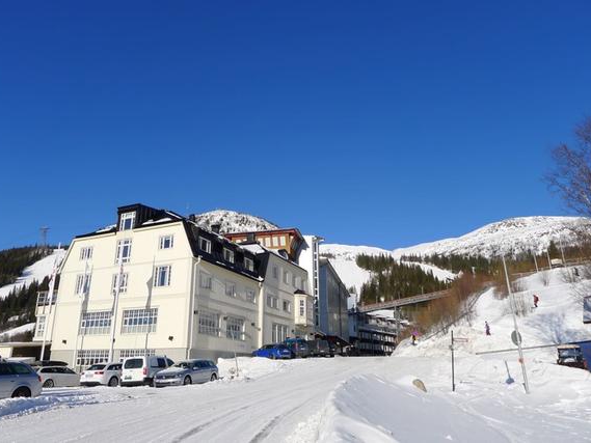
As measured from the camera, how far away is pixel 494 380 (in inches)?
1089

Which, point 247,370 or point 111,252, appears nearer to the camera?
point 247,370

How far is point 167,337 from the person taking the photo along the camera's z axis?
3674 centimetres

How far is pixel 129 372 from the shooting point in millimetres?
26066

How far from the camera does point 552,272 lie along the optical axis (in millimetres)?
70350

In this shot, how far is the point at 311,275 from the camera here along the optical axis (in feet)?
207

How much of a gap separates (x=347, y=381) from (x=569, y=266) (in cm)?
6233

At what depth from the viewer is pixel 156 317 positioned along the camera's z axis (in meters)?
38.0

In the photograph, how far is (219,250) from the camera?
43532 millimetres

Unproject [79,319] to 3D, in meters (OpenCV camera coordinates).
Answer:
(-19.15, 8.66, 41.27)

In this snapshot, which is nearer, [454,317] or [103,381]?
[103,381]

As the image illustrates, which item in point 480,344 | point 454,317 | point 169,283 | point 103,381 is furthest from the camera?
point 454,317

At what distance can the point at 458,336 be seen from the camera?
169 ft

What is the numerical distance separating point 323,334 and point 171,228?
30.5 m

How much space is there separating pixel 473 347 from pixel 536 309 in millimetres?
10173

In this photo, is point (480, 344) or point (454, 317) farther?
point (454, 317)

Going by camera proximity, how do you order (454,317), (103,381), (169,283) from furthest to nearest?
1. (454,317)
2. (169,283)
3. (103,381)

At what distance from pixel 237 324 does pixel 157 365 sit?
16375 millimetres

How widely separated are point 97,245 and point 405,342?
3938cm

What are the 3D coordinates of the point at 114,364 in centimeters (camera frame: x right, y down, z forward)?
(-1095, 868, 2826)

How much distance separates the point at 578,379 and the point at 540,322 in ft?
93.3

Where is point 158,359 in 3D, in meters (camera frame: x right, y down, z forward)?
(-8.03, 8.09, 27.38)

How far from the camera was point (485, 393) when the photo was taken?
2236 cm
